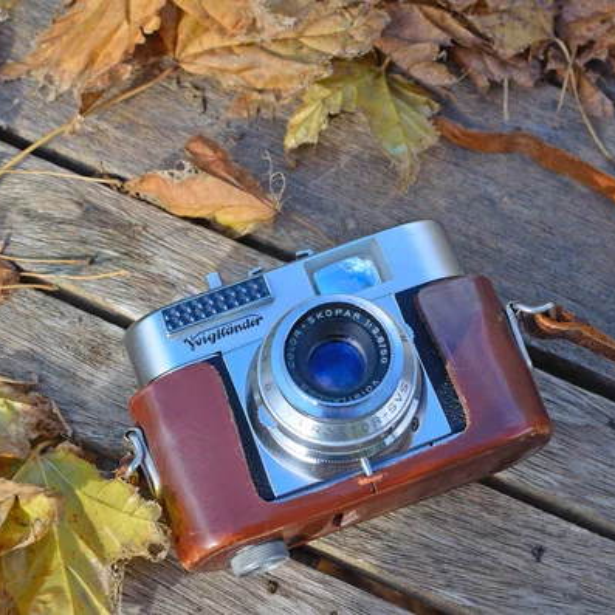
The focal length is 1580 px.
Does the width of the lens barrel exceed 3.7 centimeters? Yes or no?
Yes

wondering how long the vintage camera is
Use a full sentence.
The estimated length of the vintage camera is 13.0 centimeters.

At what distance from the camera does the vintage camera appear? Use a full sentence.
Measured from the camera, the vintage camera is 49.2 centimeters away.

